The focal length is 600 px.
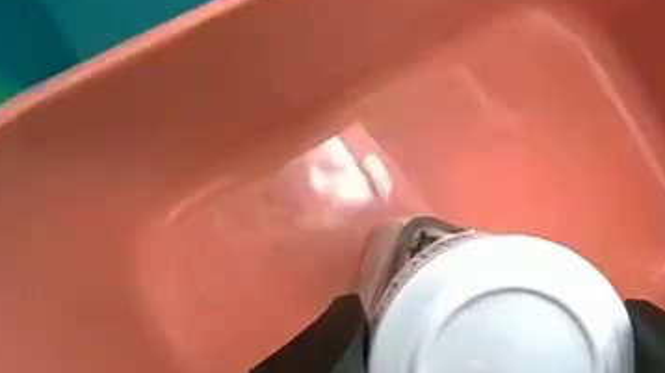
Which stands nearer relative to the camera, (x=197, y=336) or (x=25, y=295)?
(x=25, y=295)

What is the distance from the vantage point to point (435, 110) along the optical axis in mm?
204

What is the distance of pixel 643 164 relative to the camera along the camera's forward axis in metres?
0.20

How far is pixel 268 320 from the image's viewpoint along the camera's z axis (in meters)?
0.19

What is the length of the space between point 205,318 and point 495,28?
134 mm

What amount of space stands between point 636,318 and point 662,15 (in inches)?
5.10

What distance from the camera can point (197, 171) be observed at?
19.3cm

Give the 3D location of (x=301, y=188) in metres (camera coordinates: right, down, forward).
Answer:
(-0.009, 0.001, 0.199)

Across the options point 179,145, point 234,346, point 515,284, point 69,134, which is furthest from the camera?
point 234,346

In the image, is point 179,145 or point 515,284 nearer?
point 515,284

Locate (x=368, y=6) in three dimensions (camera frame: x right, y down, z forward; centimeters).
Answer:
(1.0, -4.4, 15.2)

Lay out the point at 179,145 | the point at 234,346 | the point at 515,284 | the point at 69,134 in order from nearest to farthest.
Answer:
1. the point at 515,284
2. the point at 69,134
3. the point at 179,145
4. the point at 234,346

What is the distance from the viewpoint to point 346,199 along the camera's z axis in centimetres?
19.9

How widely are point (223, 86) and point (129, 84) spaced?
0.084ft

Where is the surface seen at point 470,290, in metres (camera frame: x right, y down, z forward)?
(0.021, 0.016, 0.088)

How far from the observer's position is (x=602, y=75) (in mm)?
206

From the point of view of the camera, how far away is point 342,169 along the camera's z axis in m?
0.20

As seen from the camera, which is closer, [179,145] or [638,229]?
[179,145]

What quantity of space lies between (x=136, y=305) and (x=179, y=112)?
0.212ft

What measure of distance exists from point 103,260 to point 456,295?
0.12m

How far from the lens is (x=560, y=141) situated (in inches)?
8.02

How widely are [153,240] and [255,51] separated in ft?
0.25

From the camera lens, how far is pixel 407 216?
0.20m
